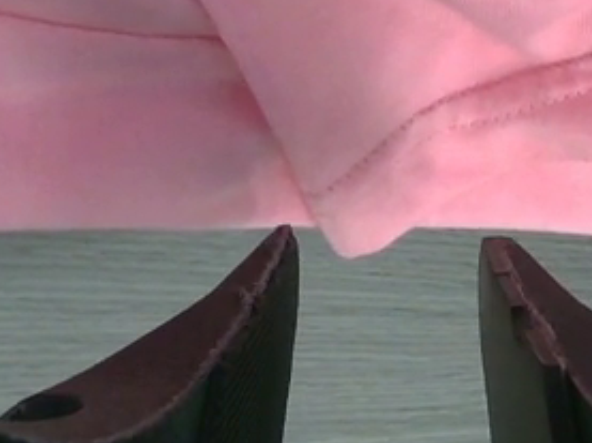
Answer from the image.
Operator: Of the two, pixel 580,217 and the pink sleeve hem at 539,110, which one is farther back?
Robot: Pixel 580,217.
